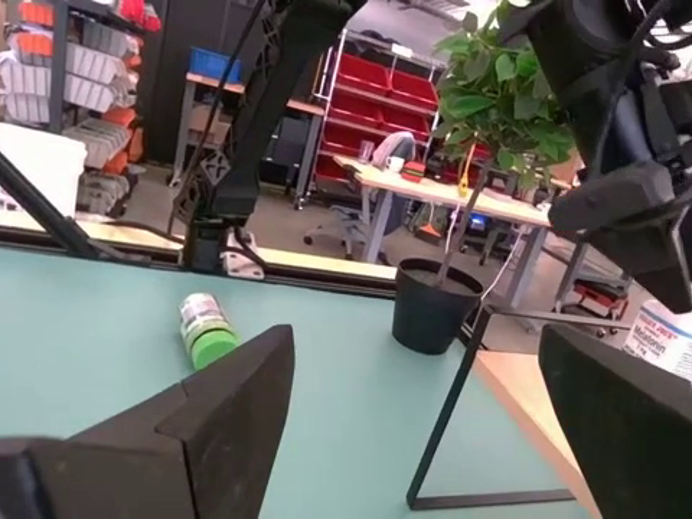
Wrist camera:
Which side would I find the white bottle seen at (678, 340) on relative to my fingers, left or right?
right

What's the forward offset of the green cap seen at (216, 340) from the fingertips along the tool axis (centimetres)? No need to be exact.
about 28 cm

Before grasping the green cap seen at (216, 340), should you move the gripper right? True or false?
false

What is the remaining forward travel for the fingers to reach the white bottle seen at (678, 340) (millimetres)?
about 172 mm

